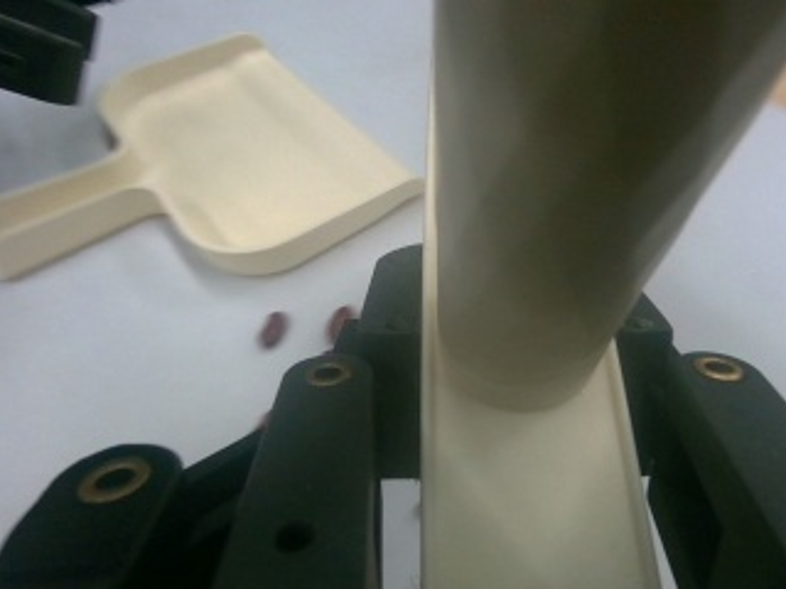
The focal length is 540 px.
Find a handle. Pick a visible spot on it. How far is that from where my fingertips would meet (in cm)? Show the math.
Where the fingertips would meet: at (495, 325), depth ~ 11.2 cm
Handle: at (3, 236), depth ~ 21.4 cm
Forward = object depth - fingertip depth = 21.4 - 11.2 = 10.2 cm
Right of the fingertips ~ -19.1 cm
Down from the fingertips ~ -3.0 cm
Distance = sqrt(forward**2 + right**2 + down**2) = sqrt(10.2**2 + (-19.1)**2 + (-3.0)**2) = 21.9 cm
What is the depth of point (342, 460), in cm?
5.9
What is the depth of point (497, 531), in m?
0.07
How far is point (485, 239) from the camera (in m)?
0.06
